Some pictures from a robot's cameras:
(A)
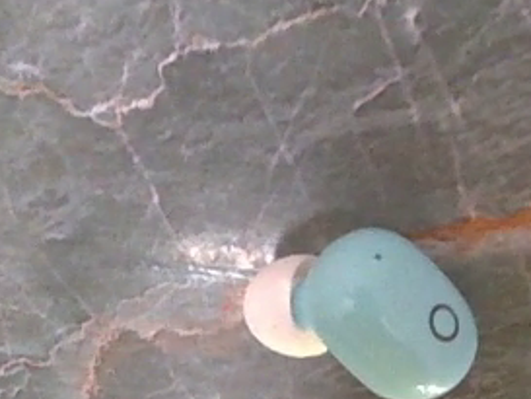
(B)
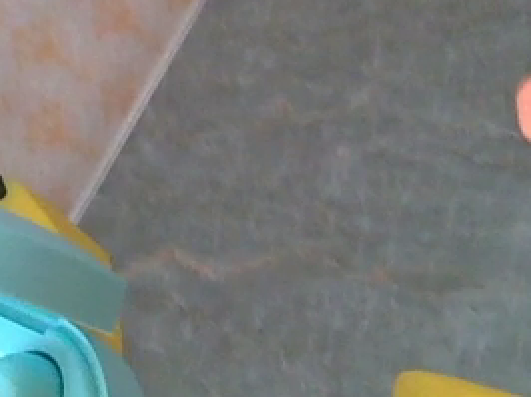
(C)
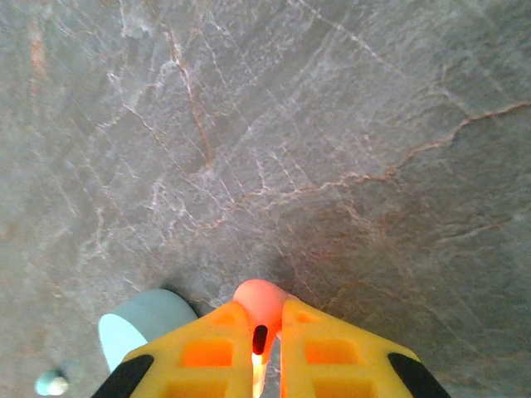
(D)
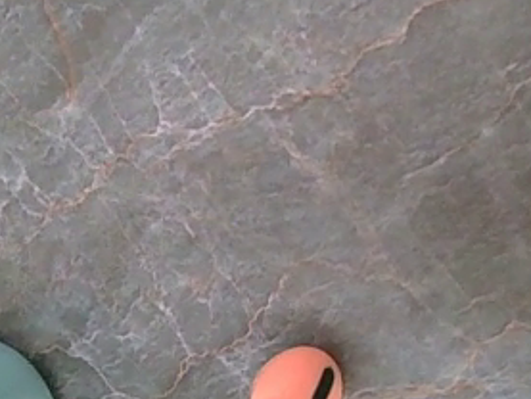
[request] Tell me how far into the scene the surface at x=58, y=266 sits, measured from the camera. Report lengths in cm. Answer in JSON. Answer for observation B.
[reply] {"estimate_cm": 9.9}
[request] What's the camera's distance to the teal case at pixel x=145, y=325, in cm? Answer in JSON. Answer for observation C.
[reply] {"estimate_cm": 11.2}
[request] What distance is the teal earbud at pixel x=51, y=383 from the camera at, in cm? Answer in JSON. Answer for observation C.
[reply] {"estimate_cm": 24.5}
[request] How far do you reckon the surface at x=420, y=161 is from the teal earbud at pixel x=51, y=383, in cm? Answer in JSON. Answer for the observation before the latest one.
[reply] {"estimate_cm": 30.5}
